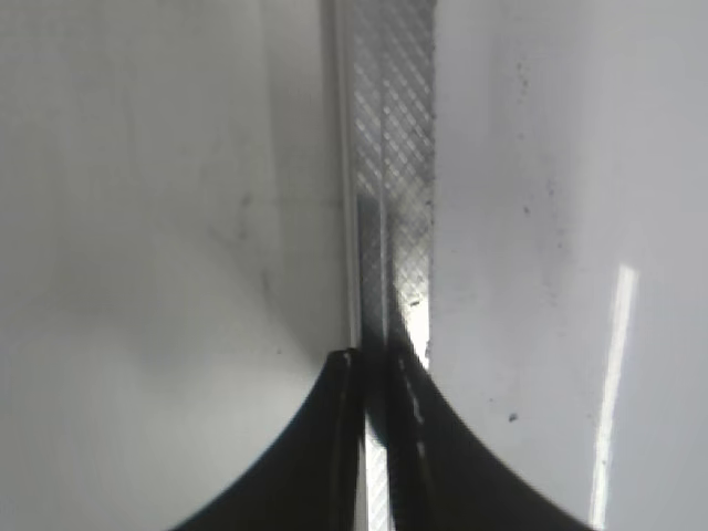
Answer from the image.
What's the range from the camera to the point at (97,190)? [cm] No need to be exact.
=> It's about 10 cm away.
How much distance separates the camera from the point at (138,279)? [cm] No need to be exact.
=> The point at (138,279) sits about 11 cm away.
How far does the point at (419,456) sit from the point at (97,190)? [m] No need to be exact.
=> approx 0.08 m
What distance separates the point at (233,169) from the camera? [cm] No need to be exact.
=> It's 11 cm away.
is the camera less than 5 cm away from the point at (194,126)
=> no
